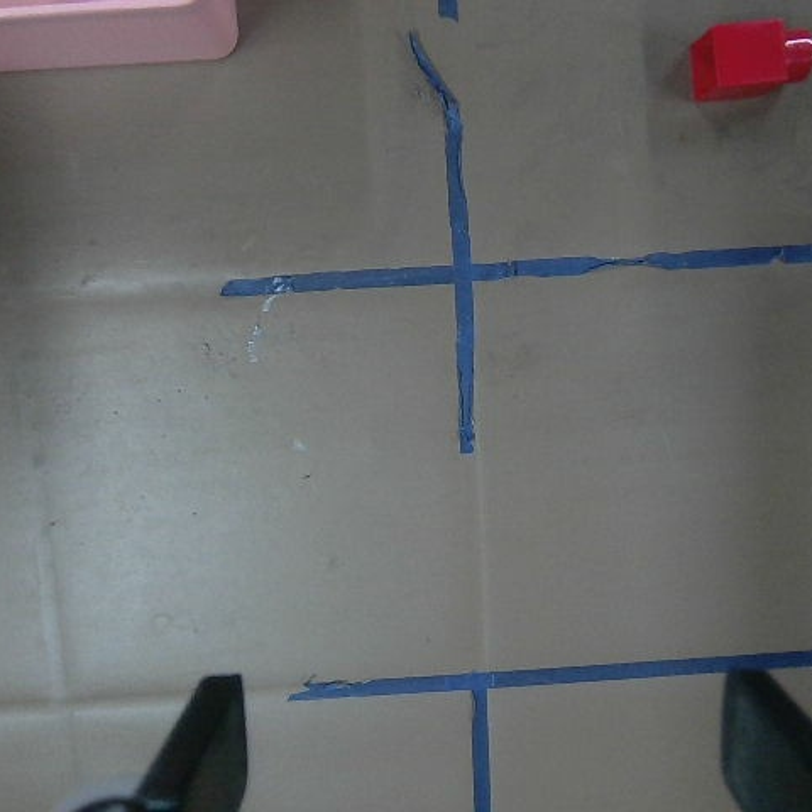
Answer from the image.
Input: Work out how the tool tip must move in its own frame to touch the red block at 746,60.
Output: The gripper should go 0.148 m to the right, 0.207 m up and 0.255 m forward.
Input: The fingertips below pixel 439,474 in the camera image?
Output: Yes.
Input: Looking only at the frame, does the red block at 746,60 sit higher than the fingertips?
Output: Yes.
